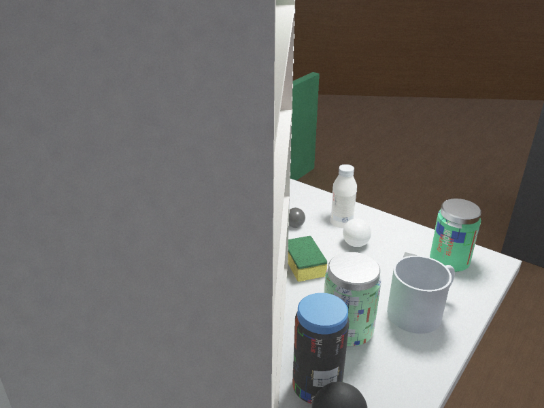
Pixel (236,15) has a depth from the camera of 30 cm.
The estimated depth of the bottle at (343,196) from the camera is 109 cm.
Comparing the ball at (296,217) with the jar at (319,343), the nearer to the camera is the jar.
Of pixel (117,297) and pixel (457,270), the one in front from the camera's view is pixel (117,297).
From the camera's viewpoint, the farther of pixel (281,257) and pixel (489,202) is pixel (489,202).
